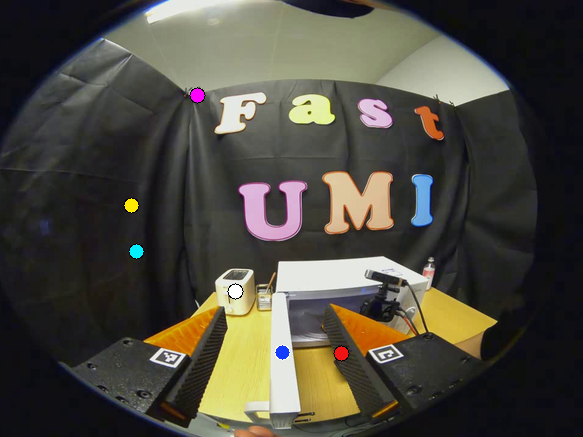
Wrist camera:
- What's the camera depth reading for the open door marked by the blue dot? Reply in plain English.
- The open door marked by the blue dot sits about 21.1 cm away.
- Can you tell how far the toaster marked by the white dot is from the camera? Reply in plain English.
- Approximately 61.5 cm.
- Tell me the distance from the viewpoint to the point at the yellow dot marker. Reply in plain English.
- I'd say 52.7 cm.
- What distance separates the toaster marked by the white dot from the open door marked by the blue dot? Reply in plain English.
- approx 45.0 cm
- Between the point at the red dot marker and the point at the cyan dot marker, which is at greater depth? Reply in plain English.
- The point at the cyan dot marker, I'd say.
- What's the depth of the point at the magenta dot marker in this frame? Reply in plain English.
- I'd say 86.6 cm.
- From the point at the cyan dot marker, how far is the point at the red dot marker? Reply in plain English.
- It's about 73.8 cm.
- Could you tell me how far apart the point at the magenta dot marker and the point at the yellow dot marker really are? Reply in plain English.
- ~87.8 cm
